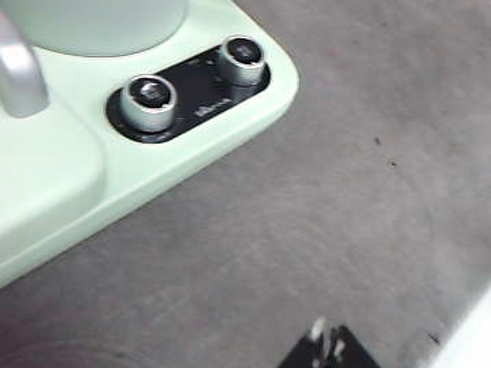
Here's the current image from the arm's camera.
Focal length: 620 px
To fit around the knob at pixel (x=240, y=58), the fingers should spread 0.033 m.
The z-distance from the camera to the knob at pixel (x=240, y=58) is 0.447 m.
